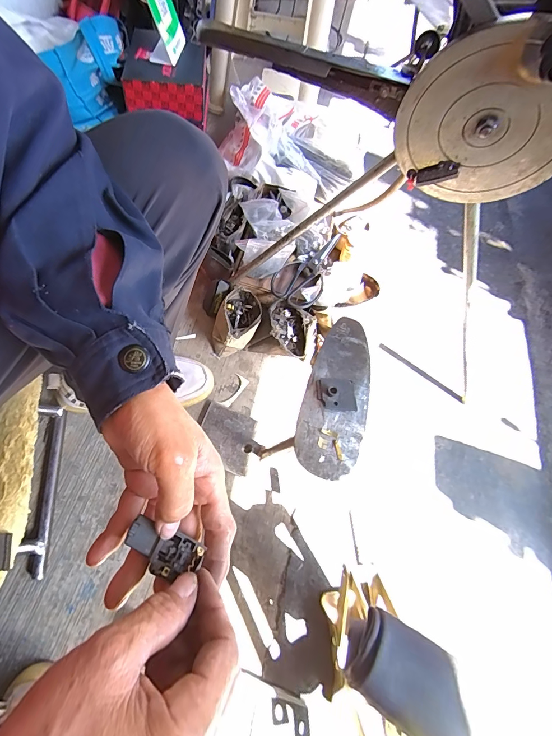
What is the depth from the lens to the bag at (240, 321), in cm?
69.0
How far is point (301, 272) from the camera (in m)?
0.69
